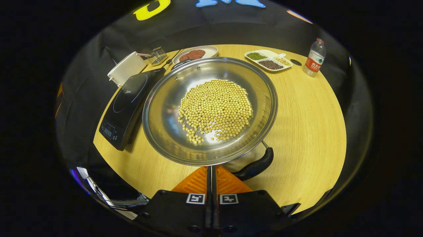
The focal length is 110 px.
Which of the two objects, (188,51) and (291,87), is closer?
(291,87)

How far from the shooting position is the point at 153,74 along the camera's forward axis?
0.309 m

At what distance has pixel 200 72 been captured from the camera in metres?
0.230

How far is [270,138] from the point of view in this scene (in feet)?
0.616

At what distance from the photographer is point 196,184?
0.090m

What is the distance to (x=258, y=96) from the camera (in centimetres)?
17.8

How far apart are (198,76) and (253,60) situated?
217mm

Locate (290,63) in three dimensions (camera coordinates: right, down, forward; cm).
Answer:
(29.8, -25.4, 26.1)

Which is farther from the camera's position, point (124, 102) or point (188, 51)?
point (188, 51)

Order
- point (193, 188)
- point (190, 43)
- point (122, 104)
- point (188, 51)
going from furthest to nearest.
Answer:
1. point (190, 43)
2. point (188, 51)
3. point (122, 104)
4. point (193, 188)

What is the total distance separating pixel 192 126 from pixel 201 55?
0.373m

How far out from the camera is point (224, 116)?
0.202m

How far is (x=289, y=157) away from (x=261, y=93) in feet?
0.504

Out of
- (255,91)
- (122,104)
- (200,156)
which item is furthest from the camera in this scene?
(122,104)

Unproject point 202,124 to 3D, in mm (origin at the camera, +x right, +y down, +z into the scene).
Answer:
(-20, 7, 205)

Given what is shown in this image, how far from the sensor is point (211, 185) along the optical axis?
88 millimetres

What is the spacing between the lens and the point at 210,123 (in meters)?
0.203

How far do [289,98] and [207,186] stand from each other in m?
0.280

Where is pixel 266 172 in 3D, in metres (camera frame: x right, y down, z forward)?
(0.102, 0.110, 0.158)

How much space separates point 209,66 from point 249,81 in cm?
10.2

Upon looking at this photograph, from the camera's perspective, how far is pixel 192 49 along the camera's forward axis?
0.411 metres

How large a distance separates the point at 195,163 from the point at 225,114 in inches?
4.76

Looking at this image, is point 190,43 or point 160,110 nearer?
point 160,110
